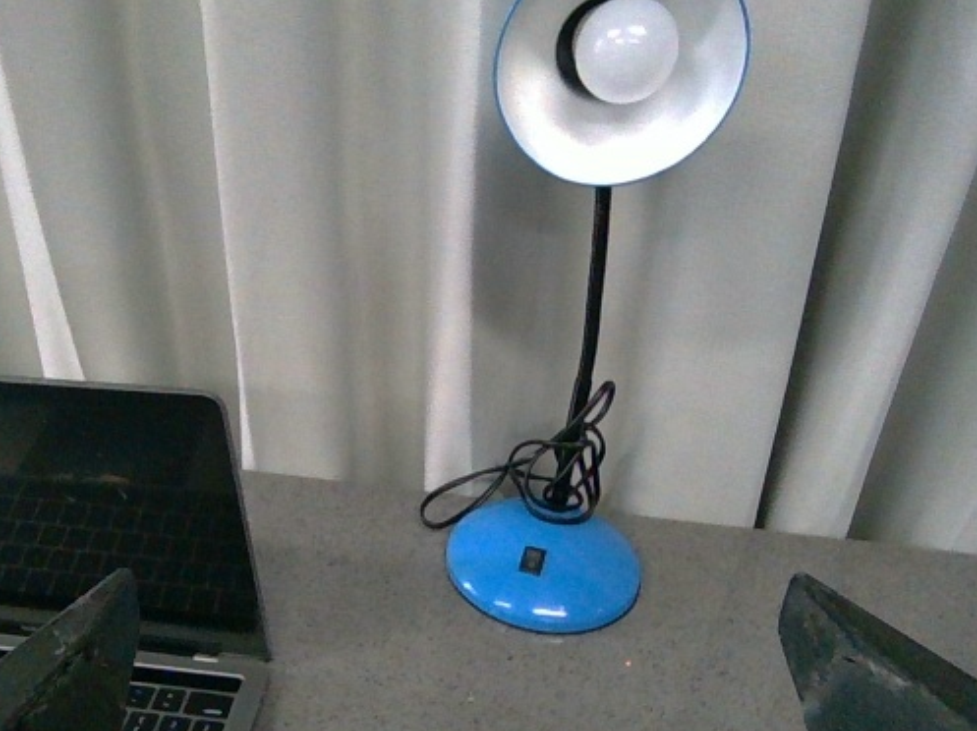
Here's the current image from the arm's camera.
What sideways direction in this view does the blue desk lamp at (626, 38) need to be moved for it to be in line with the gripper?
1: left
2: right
1

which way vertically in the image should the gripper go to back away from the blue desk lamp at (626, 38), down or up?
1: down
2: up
1

